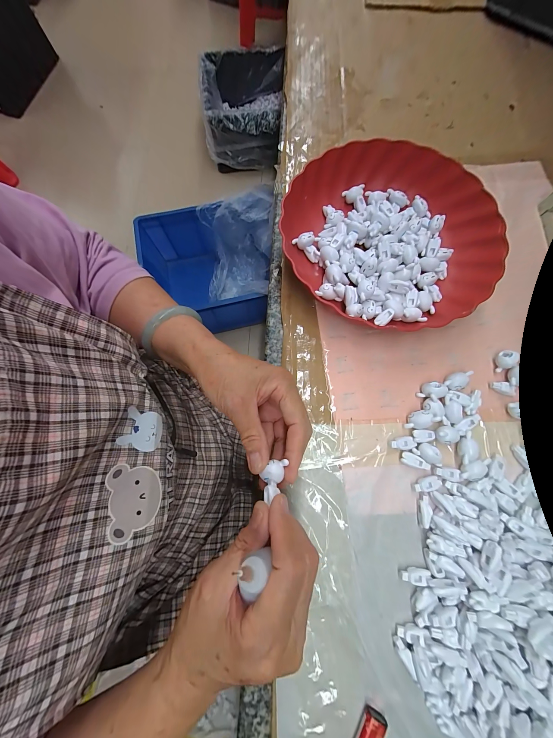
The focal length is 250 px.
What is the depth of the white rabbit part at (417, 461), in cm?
25.6
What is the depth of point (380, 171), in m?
0.28
